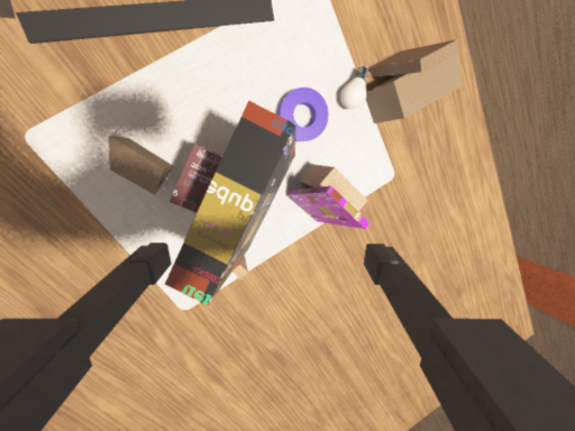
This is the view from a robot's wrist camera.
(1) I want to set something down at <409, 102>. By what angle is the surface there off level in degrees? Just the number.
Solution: 0
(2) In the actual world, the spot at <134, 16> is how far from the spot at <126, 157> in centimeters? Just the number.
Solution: 16
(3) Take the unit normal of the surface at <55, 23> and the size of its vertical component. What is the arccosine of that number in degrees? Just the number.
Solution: 0
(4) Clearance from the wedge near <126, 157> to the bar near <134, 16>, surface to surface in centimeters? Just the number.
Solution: 11
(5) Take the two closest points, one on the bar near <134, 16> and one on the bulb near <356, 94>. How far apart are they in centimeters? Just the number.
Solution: 12
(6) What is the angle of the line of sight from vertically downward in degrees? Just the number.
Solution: 20
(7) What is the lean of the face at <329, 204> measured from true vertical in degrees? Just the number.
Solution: 15
